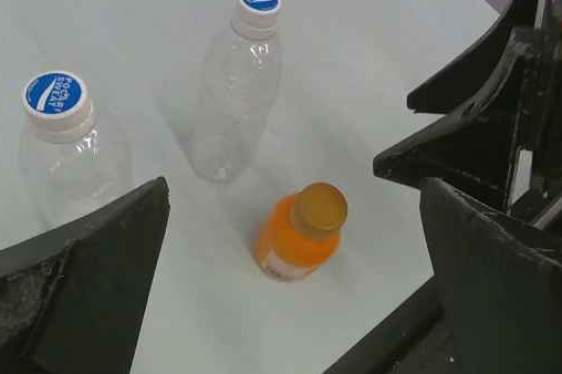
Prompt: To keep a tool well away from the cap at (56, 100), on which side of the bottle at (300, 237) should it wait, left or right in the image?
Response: right

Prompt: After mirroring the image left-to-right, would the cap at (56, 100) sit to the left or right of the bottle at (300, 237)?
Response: right

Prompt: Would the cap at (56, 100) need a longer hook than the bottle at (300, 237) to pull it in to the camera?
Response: no

